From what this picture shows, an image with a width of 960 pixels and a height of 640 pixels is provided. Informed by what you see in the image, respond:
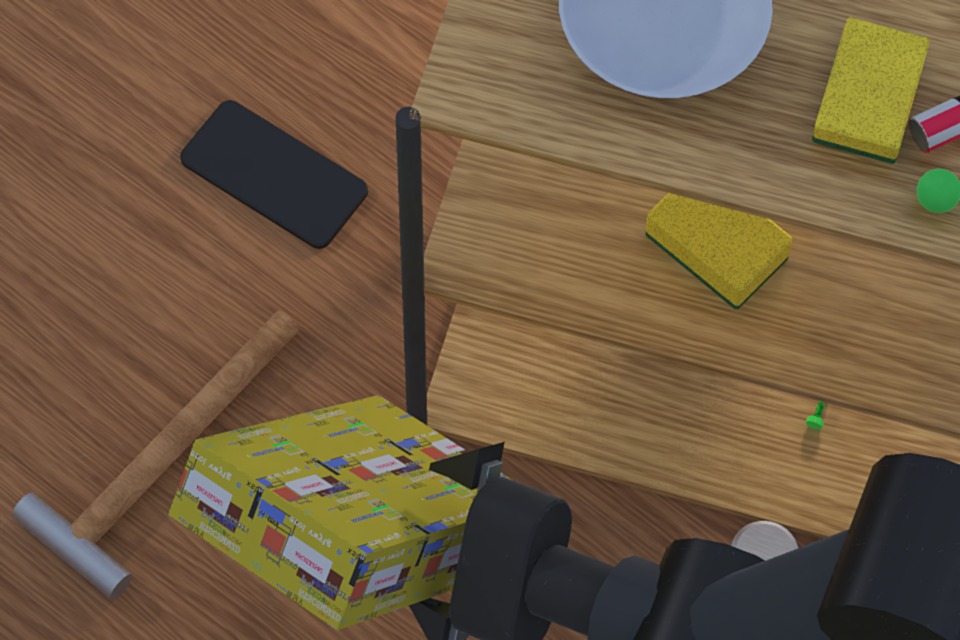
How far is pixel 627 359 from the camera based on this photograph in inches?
101.44

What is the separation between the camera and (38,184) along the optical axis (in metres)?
2.65

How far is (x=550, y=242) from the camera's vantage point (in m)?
2.33

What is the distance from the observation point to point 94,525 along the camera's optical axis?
249.5cm

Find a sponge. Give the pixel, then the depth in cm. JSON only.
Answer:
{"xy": [870, 90], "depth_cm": 205.2}

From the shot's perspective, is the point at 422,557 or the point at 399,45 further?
the point at 399,45

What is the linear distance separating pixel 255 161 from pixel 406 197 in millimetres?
520

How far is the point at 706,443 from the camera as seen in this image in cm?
254.5

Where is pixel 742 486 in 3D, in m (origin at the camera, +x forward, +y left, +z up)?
(2.529, -0.217, -0.138)

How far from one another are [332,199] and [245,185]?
77 mm

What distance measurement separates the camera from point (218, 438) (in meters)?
2.10

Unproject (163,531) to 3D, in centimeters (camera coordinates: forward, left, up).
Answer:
(251.9, 26.1, -17.4)

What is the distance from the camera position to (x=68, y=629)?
2483 millimetres

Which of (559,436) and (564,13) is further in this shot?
(559,436)

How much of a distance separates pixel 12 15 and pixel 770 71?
89.2 cm

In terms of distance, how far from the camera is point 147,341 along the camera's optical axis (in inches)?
102.01

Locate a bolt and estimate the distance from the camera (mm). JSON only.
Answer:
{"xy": [816, 418], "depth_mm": 2540}

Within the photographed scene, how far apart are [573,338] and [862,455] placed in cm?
26.1
